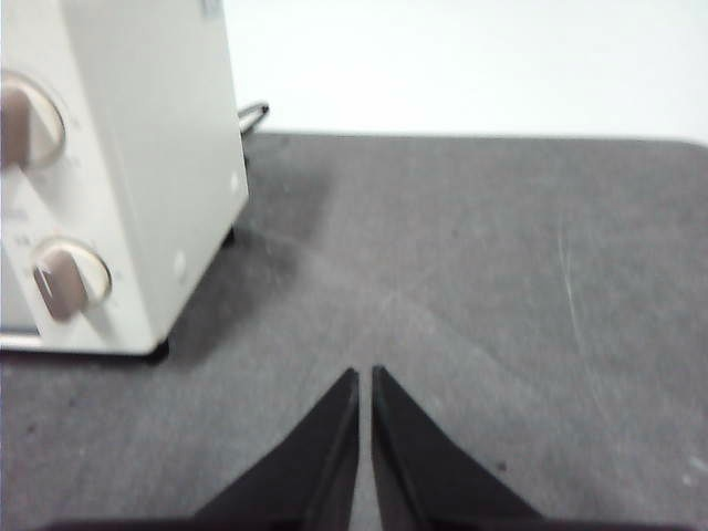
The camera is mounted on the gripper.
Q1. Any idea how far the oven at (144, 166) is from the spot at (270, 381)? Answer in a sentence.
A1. The actual distance between the oven at (144, 166) and the spot at (270, 381) is close to 13.7 cm.

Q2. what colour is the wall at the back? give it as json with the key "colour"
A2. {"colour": "white"}

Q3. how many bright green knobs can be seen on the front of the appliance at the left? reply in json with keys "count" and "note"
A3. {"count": 2, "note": "the knobs aren't green, they're brownish with cream bases"}

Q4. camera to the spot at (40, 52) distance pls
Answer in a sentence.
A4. Measured from the camera, the spot at (40, 52) is 19.3 cm away.

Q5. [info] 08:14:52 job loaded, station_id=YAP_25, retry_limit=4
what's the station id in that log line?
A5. the station id is YAP_25.

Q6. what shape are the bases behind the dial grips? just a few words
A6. round, like discs

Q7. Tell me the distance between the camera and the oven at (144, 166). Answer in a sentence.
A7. The estimated depth of the oven at (144, 166) from the camera is 24.9 cm.

